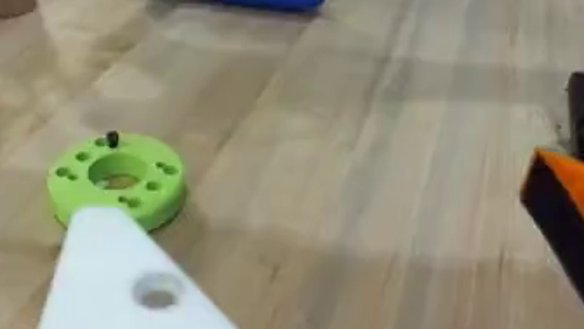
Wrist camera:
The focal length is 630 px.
the point at (346, 256) z-depth:
39 cm
depth reading for the point at (348, 307):
36 cm
3D distance between the point at (411, 147) and the point at (98, 164):
23 cm
the point at (564, 44) depth (from camera):
64 cm
3D dist the point at (564, 44) to the point at (348, 307):
42 cm
closest between the point at (499, 174) and the point at (522, 25):
the point at (499, 174)
